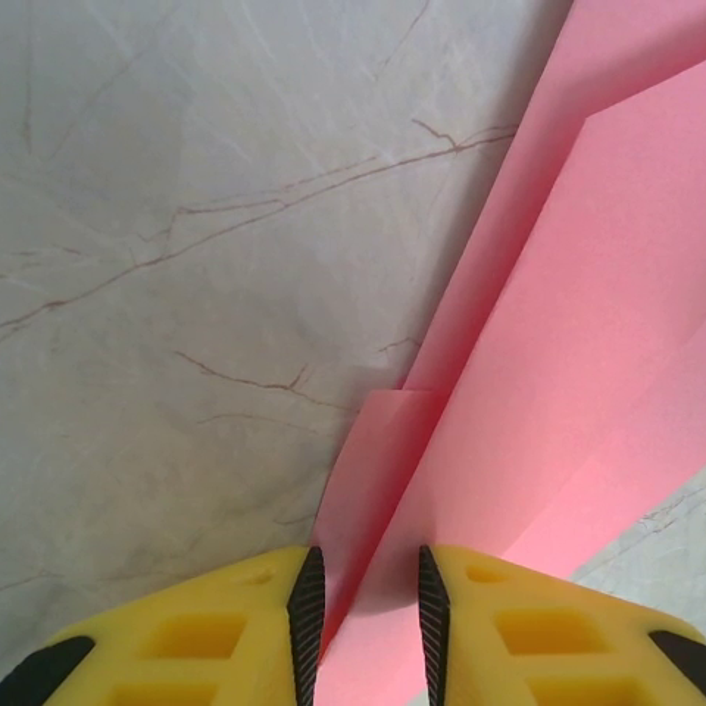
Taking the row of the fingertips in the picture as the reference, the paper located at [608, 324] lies above it.
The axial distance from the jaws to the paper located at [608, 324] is 2.5cm.
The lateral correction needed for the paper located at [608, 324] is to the right.
